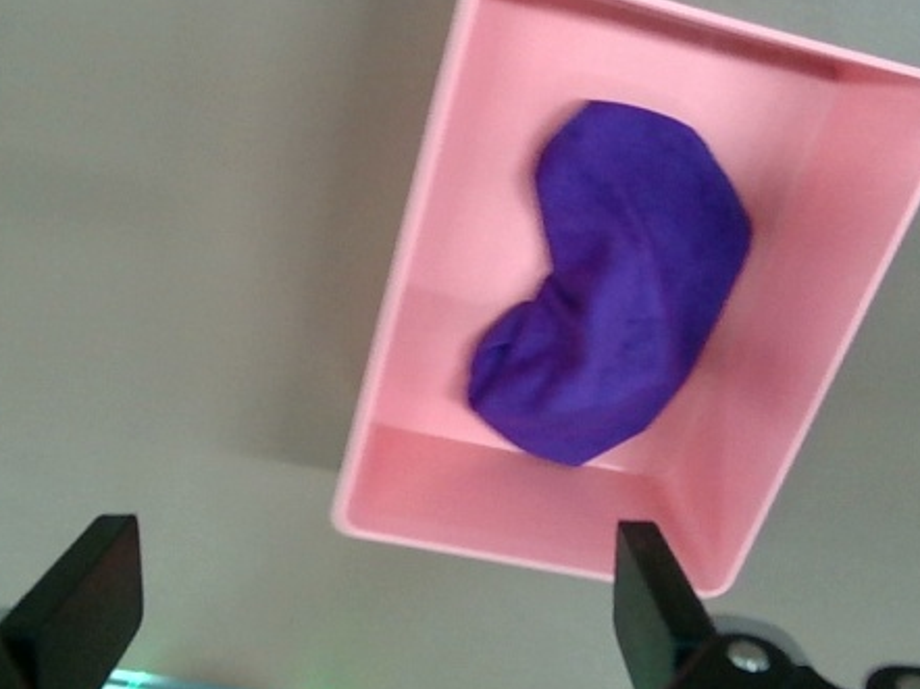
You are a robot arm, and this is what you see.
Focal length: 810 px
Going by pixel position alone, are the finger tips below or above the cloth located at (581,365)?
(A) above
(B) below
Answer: B
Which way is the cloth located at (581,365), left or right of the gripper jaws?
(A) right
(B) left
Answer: A
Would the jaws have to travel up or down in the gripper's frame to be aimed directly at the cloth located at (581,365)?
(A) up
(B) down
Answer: B
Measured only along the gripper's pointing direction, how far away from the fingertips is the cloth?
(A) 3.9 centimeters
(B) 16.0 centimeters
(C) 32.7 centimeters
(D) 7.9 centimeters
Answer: C
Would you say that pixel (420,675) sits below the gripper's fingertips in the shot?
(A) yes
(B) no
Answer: A
